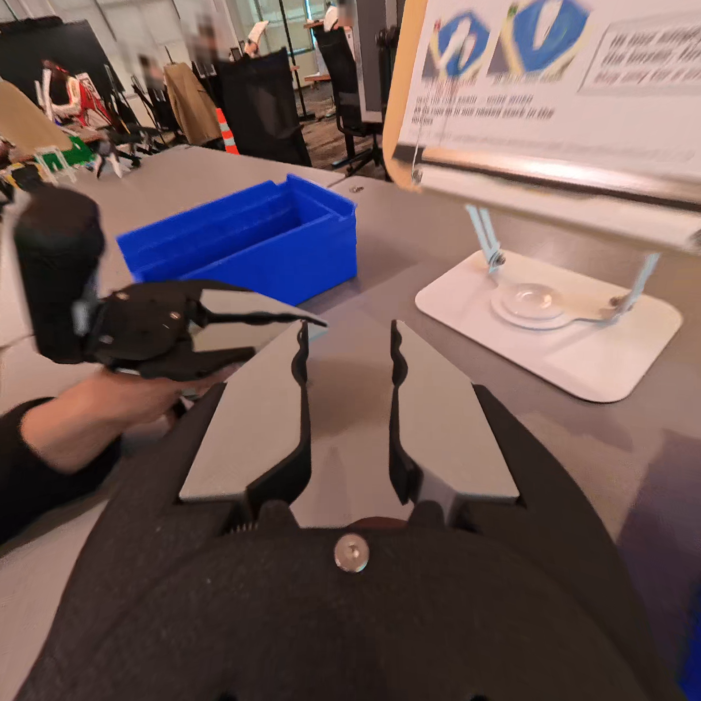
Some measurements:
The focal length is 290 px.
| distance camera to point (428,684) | 0.037 m |
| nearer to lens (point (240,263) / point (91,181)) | point (240,263) |
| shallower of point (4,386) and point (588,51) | point (588,51) |
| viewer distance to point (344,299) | 0.402 m |
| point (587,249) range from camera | 0.389 m |
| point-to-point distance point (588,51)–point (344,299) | 0.293 m |
